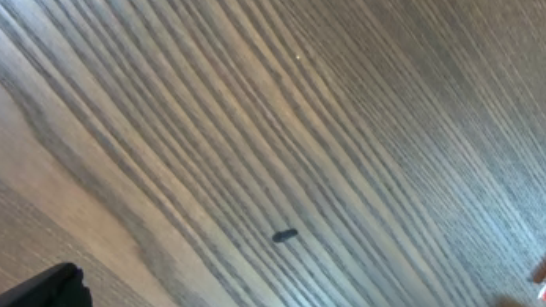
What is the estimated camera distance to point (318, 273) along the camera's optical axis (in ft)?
0.88

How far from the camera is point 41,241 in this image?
27.1cm

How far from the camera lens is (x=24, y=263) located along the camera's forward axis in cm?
27.9

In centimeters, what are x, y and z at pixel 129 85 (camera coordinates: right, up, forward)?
(-5.9, 2.9, 22.3)

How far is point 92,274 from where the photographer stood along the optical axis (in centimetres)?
28.0

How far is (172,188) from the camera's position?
0.815 feet

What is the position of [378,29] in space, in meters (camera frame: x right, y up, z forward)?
(0.043, 0.050, 0.200)

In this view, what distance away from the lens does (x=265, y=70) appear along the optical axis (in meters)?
0.21

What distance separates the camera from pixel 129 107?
228mm

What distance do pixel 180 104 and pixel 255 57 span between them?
0.130 feet

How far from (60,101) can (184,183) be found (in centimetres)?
6.3

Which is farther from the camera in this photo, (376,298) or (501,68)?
(376,298)

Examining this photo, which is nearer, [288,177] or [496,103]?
[496,103]

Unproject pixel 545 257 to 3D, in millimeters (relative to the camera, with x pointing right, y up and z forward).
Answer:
(142, -55, 255)

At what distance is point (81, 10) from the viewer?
0.21 m

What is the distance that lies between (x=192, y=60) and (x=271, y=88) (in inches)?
1.34

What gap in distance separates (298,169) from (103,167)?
88mm

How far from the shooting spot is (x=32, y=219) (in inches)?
10.41

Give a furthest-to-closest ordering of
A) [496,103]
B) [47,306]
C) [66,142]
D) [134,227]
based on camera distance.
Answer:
[134,227], [66,142], [496,103], [47,306]

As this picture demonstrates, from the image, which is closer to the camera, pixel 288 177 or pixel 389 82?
pixel 389 82

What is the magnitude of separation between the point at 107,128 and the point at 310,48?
3.78 inches

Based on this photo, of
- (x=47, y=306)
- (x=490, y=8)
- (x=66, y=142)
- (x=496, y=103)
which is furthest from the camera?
(x=66, y=142)
